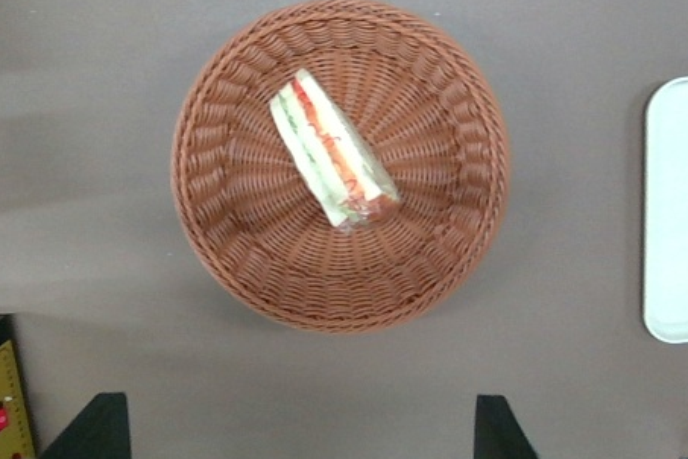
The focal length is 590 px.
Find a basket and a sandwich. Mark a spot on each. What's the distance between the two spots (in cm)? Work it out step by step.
Basket: pixel (225, 230), depth ≈ 55.0 cm
Sandwich: pixel (333, 151), depth ≈ 46.1 cm
Offset across the image ≈ 12.1 cm
Depth offset = 55.0 - 46.1 = 8.9 cm
Straight-line distance = √(offset across the image² + depth offset²) = √(12.1² + 8.9²) = 15.0 cm
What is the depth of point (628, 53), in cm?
54.3
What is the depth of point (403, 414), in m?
0.625
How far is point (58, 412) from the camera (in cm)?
62.4
